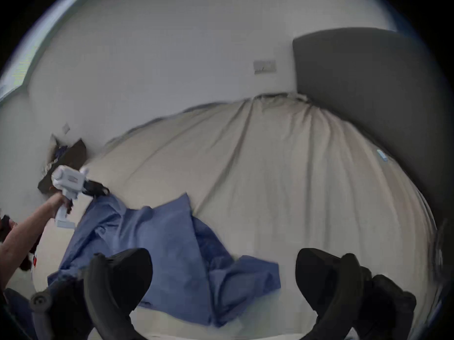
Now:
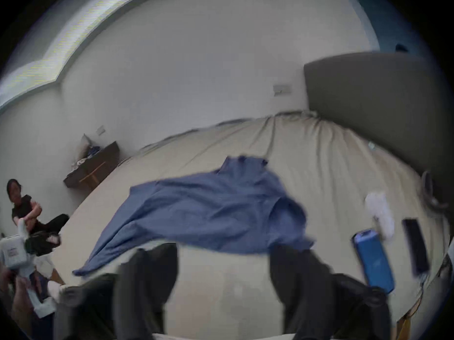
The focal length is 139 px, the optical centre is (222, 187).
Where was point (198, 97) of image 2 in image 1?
[161, 80]
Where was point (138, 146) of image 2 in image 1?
[104, 141]
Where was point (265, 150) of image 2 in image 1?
[225, 158]
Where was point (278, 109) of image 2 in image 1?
[258, 90]
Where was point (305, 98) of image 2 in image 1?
[294, 78]
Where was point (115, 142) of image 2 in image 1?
[80, 140]
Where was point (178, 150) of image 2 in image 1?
[131, 151]
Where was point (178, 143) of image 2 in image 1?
[136, 139]
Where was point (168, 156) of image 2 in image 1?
[119, 161]
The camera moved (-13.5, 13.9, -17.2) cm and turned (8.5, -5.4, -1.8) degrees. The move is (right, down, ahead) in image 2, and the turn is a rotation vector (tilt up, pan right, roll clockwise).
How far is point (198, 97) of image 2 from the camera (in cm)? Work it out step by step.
In image 1: (161, 80)
Lens distortion: too large to triangulate
Depth by eye ≈ 113.2 cm
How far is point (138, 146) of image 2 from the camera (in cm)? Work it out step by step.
In image 1: (104, 141)
Lens distortion: too large to triangulate
Depth by eye ≈ 146.2 cm
